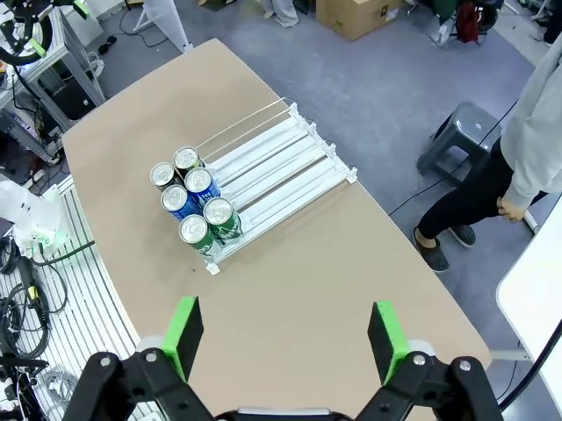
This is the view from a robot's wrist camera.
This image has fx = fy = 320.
Operator: delta depth the point at (420, 33) vs the point at (51, 94)?
Robot: 13 inches
Operator: What distance separates the point at (412, 331) from the camera?
Robot: 23 inches
Operator: How do the point at (194, 119) and the point at (62, 49) compare, which is closer to the camera?
Robot: The point at (194, 119)
Operator: What distance separates the point at (524, 97) from the camera?
Robot: 22 inches
Operator: what is distance between the point at (412, 331) and the point at (457, 203)
Robot: 26 inches
Operator: I'd like to know the distance between the point at (194, 119) and the point at (420, 33).
Robot: 88 inches
Operator: The point at (62, 49) and the point at (51, 94): distance?
Robot: 29 inches
